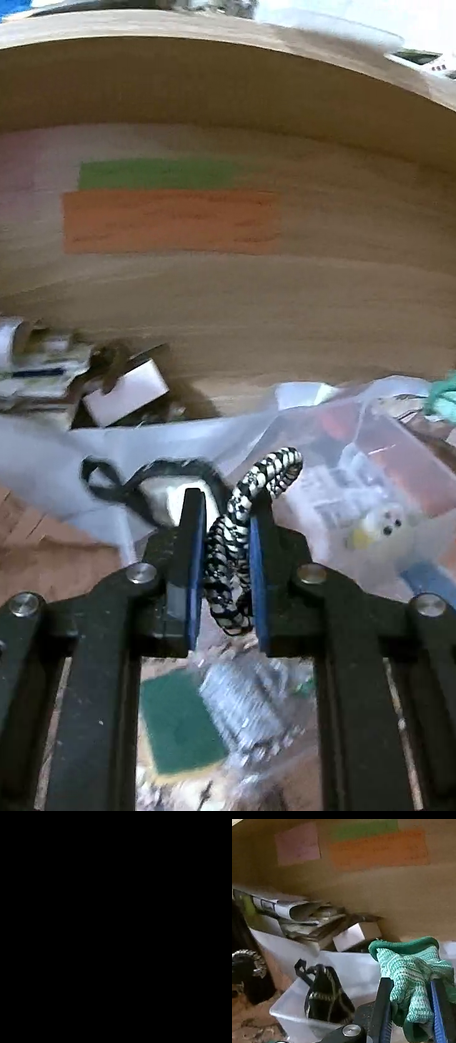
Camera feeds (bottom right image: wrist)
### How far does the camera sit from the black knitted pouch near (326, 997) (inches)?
I'd say 11.5 in.

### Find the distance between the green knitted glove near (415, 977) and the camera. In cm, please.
11.3 cm from the camera.

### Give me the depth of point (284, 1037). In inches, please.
Approximately 13.5 in.

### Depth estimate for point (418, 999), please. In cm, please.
It's about 10.1 cm away.

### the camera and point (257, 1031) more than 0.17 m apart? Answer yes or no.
Yes.

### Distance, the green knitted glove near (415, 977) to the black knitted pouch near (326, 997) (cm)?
I get 19.9 cm.

